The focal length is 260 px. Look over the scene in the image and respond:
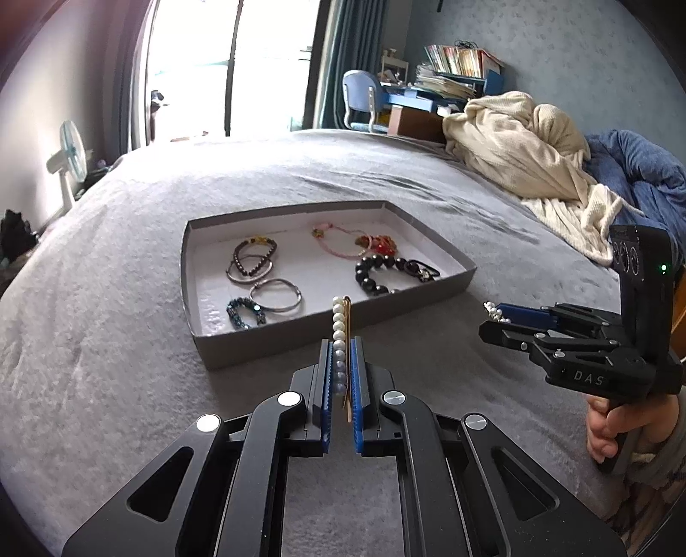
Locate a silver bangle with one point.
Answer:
(275,296)

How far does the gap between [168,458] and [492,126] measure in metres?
1.279

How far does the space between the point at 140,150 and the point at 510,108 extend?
4.896ft

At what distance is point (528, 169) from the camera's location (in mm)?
753

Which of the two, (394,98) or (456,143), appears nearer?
(456,143)

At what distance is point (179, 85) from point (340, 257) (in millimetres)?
2987

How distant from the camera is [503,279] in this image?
331 millimetres

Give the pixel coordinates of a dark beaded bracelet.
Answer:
(253,253)

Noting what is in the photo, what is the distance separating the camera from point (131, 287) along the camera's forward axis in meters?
0.212

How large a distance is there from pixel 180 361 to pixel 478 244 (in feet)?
1.462

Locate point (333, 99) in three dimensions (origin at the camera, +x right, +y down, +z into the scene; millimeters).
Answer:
(-84, -1630, 1935)

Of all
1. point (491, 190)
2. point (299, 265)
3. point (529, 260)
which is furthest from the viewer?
point (491, 190)

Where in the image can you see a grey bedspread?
(107, 343)

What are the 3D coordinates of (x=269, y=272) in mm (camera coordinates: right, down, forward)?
(-77, -11, 267)

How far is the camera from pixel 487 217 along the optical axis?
54.9 cm

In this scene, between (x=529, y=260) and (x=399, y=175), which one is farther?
(x=399, y=175)

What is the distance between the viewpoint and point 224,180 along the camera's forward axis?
47.6cm

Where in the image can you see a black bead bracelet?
(377, 274)

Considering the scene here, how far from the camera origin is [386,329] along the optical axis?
0.229 m

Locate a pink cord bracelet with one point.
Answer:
(339, 240)

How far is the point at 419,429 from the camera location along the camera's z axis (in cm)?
6.2

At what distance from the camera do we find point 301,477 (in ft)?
0.390

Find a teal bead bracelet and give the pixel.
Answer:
[245, 313]
